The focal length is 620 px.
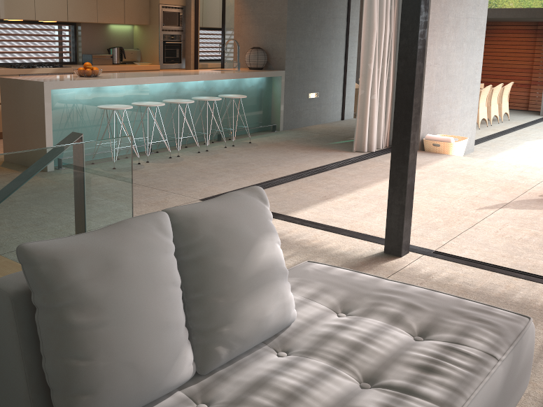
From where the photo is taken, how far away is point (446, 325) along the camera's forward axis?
222 cm

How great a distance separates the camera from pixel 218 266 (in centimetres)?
187

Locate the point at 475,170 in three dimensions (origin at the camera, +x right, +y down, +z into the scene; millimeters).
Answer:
(2251, -366, 6960)

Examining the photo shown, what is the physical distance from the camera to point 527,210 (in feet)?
17.8

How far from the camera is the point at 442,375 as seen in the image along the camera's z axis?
189 centimetres

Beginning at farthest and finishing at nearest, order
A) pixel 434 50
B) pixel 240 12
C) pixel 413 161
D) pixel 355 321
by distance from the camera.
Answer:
pixel 240 12 > pixel 434 50 > pixel 413 161 > pixel 355 321

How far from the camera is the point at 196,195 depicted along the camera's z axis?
541 cm

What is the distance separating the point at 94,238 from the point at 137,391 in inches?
15.9

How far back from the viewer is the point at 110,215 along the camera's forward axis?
7.86 feet

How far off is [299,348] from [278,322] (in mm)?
106

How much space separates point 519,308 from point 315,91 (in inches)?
272

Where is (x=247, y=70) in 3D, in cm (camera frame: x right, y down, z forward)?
(-35, -195, 892)

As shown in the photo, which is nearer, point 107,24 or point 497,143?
point 107,24

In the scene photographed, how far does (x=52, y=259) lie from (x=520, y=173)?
6383 mm

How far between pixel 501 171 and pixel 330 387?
5.75 metres

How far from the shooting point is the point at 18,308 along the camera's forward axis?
4.98 ft

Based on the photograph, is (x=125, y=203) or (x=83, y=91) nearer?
(x=125, y=203)

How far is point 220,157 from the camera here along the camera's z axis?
23.3 ft

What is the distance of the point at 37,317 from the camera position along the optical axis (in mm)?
1460

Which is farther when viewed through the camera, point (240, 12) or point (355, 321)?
point (240, 12)

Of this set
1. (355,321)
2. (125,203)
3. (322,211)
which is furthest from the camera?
(322,211)

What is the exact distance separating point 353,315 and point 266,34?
745 centimetres

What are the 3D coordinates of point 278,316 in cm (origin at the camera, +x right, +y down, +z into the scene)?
(2, 37, 206)
